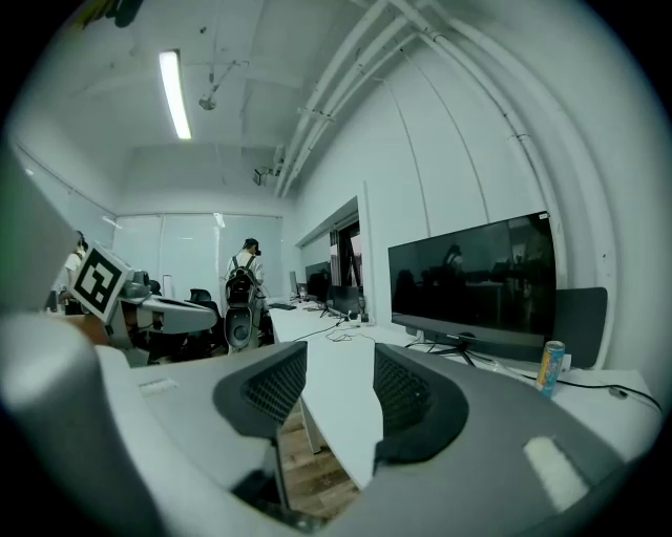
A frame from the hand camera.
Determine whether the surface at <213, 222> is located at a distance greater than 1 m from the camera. Yes.
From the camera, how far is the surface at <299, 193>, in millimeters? 2971
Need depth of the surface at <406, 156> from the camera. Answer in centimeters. 81.9
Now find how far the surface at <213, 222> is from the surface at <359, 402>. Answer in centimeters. 343.9
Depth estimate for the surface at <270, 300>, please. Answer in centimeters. 289.8
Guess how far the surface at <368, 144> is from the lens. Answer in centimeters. 112.2
